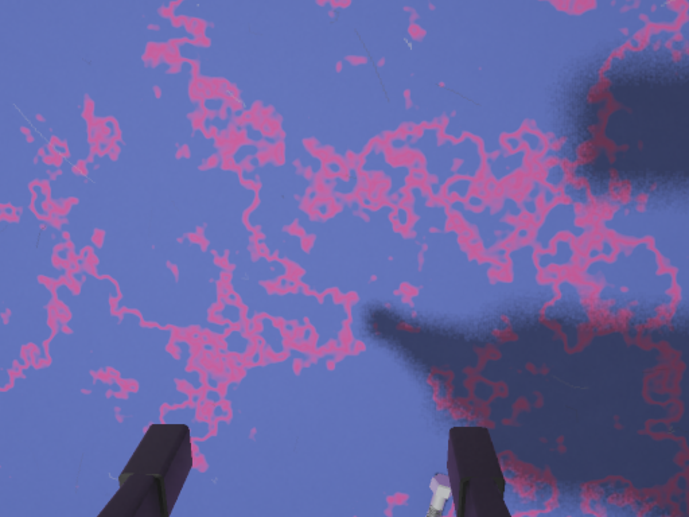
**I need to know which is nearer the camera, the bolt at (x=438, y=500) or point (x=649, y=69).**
Point (x=649, y=69)

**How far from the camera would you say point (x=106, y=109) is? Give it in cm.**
23.8 centimeters

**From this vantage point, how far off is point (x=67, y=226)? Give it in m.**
0.252 meters

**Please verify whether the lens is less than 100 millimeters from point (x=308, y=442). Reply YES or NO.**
NO

